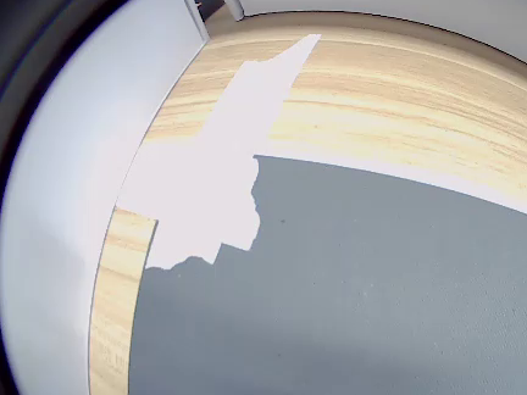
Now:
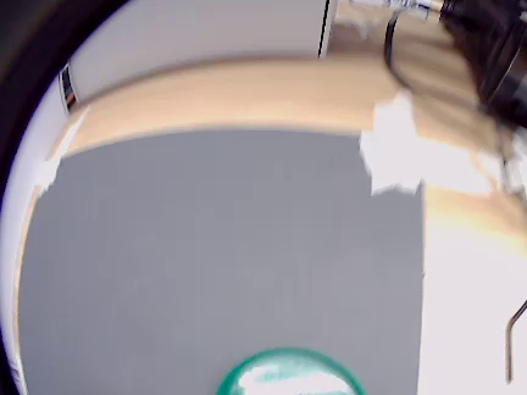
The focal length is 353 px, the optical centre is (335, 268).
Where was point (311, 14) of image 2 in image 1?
out of view
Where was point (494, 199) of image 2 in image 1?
out of view
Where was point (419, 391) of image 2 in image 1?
out of view
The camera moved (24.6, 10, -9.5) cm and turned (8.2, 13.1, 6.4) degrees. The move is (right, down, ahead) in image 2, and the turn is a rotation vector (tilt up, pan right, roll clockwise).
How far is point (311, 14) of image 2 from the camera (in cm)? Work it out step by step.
Match in image 1: out of view, so can't triangulate
Estimated depth ≈ 18.9 cm
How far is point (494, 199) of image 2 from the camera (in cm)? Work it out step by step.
Match in image 1: out of view, so can't triangulate
Estimated depth ≈ 21.9 cm
